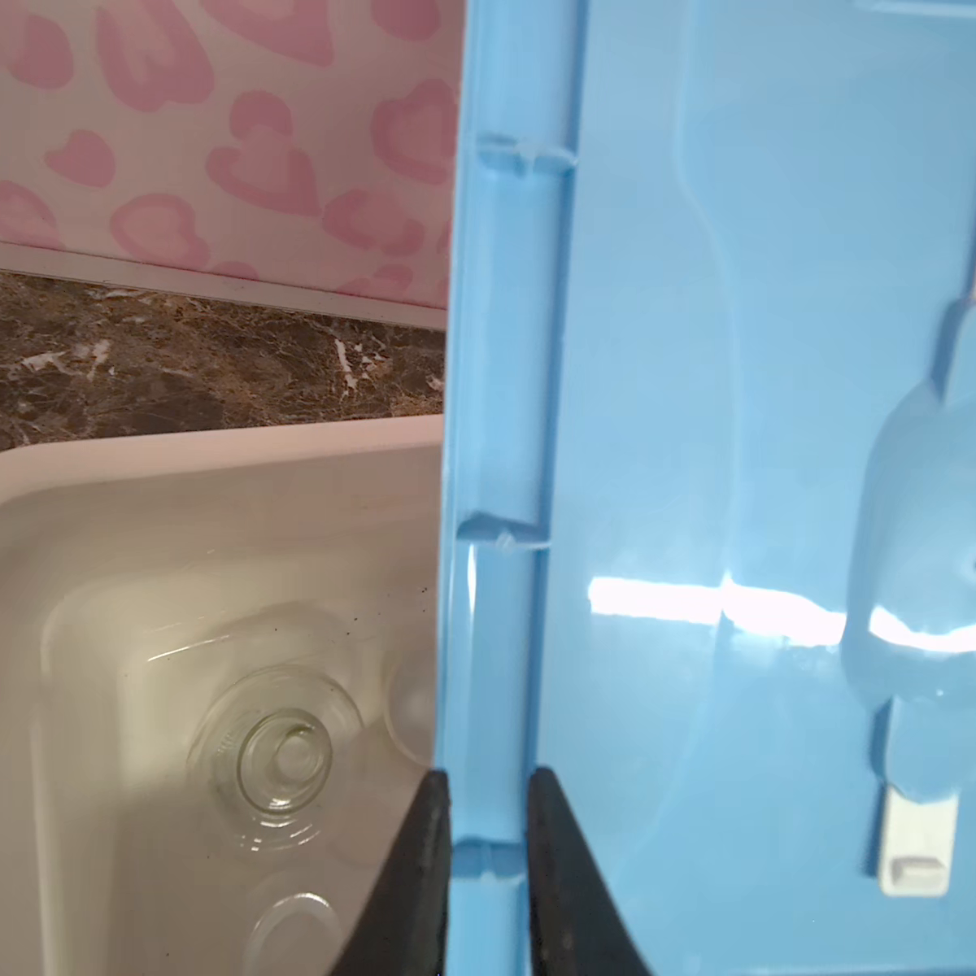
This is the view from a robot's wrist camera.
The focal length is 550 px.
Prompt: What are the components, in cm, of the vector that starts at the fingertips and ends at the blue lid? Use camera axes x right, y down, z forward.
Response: (8.1, -4.1, 2.1)

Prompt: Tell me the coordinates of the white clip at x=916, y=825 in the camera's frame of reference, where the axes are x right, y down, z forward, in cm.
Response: (9.9, 7.2, 12.5)

